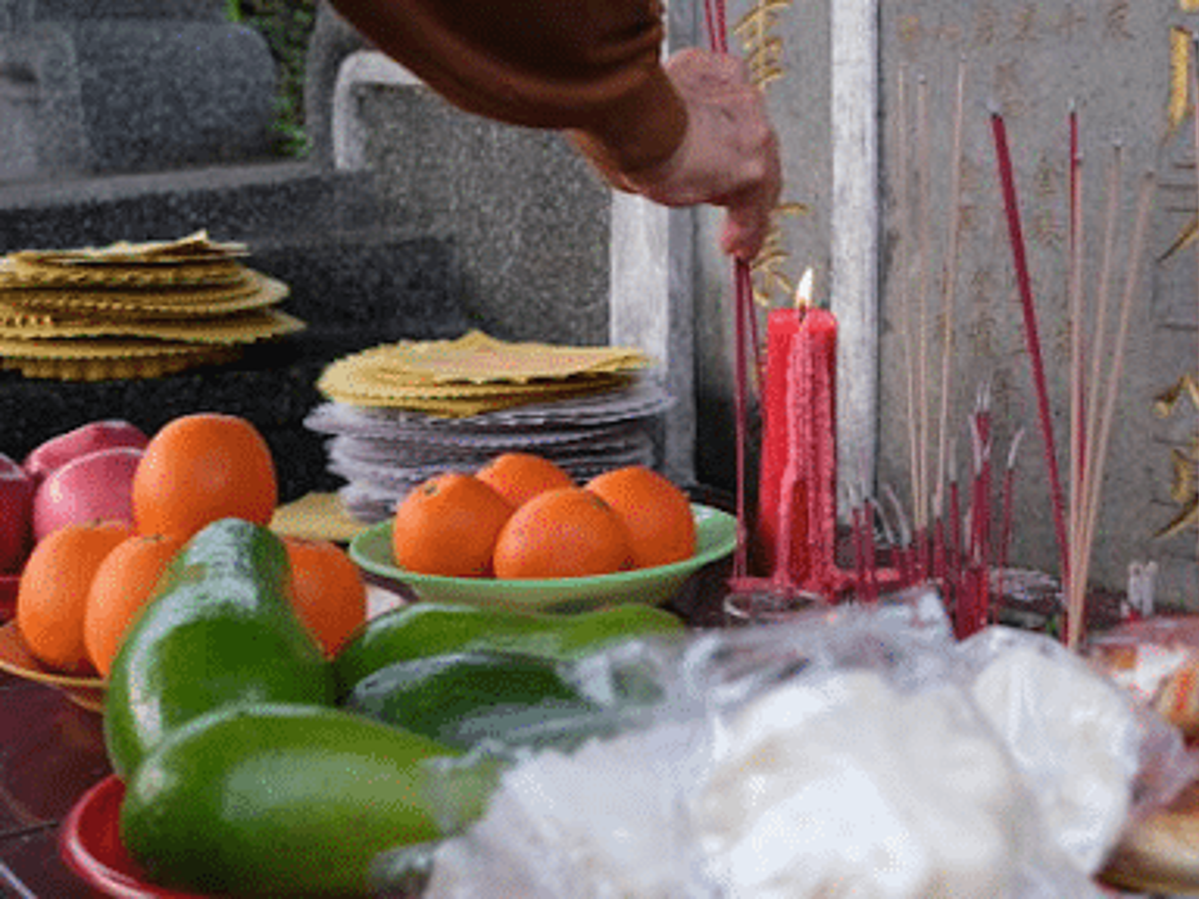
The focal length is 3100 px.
How far is point (875,419) away from the fruit plate at (554,588)?
1.7 ft
How far is point (1188,769) away from point (788,485)?
1.9 ft
I want to know how far the fruit plate at (554,588) is from the camera.
5.3 ft
For point (1188,769) and point (875,419), whose distance to the camera is larger?
Point (875,419)
For this image, determine the depth of point (788,485).
5.5 ft
